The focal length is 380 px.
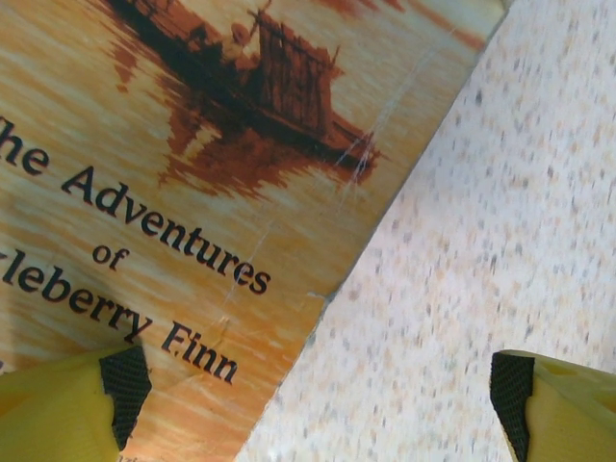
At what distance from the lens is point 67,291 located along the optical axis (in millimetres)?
84

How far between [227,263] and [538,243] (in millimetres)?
126

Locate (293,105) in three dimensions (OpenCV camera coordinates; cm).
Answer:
(-0.4, -3.1, 9.2)

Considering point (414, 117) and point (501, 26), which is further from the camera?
point (501, 26)

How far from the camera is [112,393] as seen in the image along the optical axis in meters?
0.082

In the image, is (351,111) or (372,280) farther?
(372,280)

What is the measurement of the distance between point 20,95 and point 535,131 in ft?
0.532

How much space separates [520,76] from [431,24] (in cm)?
6.2

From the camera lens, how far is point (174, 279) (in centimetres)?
9.0

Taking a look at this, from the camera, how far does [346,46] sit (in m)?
0.093

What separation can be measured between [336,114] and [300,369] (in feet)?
0.273

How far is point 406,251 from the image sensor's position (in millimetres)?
133

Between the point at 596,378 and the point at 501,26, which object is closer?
the point at 596,378

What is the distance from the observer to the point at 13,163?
0.079 m

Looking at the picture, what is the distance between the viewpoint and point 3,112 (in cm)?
7.8

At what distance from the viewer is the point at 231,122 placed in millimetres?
89

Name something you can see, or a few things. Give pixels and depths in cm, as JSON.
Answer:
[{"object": "tan-orange book", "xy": [173, 192], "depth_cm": 8.7}]

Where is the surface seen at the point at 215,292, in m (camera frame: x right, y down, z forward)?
(-0.023, 0.015, 0.093)
